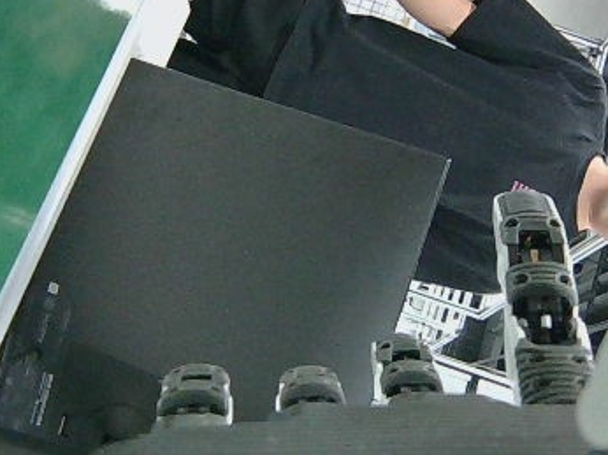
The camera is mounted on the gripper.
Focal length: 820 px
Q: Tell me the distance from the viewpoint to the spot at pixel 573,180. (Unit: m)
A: 1.549 m
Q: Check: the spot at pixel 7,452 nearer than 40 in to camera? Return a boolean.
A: true
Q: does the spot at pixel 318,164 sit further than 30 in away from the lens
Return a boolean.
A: false
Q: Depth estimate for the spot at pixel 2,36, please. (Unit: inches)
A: 7.1 in
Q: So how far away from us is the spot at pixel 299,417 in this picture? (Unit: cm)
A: 10.5 cm
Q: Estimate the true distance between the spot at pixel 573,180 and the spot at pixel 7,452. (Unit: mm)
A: 1265 mm
